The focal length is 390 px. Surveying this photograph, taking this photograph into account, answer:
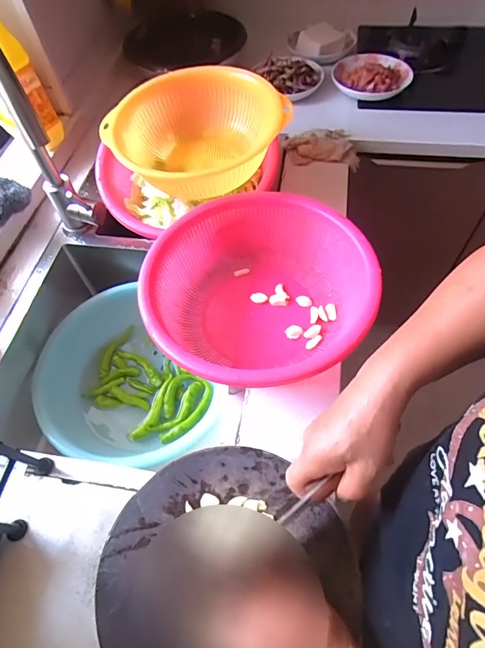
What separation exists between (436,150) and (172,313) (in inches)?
26.48

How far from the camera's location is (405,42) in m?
0.99

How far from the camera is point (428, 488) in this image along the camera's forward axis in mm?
300

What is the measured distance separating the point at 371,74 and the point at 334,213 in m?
0.53

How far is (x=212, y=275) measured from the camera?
2.134 ft

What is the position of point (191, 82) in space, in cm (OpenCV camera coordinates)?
(-8.8, -41.8, 67.8)

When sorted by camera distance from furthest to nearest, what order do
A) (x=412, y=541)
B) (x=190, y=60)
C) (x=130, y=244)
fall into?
1. (x=190, y=60)
2. (x=130, y=244)
3. (x=412, y=541)

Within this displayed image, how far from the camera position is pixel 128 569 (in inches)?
15.93

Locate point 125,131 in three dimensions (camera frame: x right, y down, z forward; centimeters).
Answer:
(-19.6, -32.3, 65.6)

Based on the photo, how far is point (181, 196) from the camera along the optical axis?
63.6cm

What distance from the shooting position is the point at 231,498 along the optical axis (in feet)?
1.42

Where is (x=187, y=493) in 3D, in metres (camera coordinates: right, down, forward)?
(-0.062, 0.190, 0.438)

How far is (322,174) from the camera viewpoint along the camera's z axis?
81.6 cm

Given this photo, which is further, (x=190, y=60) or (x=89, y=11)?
(x=190, y=60)

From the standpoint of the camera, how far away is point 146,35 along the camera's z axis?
40.80 inches

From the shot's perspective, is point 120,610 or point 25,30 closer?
point 120,610

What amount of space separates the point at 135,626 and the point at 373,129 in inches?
40.64

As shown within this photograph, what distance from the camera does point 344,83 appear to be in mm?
920

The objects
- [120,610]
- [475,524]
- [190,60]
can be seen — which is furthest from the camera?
[190,60]

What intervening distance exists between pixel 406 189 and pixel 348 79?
29.0 cm

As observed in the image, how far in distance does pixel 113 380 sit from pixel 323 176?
0.59 metres

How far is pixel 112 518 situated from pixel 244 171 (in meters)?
0.50

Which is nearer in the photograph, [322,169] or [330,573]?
[330,573]
